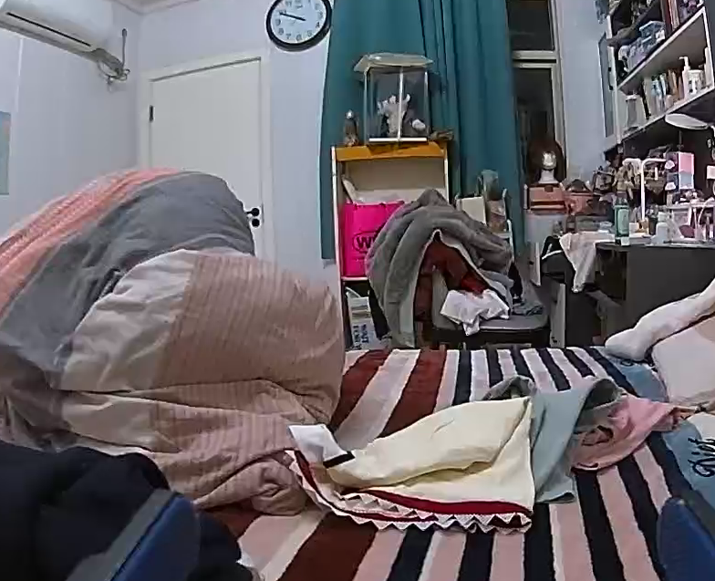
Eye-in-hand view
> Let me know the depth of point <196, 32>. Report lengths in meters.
Approximately 3.44 meters.
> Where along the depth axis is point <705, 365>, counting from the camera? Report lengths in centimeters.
Approximately 92 centimeters.
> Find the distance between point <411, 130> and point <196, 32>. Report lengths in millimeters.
Approximately 1723 millimeters.
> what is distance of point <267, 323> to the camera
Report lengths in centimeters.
Approximately 82 centimeters.
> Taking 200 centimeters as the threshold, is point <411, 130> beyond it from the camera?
Yes.
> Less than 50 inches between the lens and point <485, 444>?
Yes.
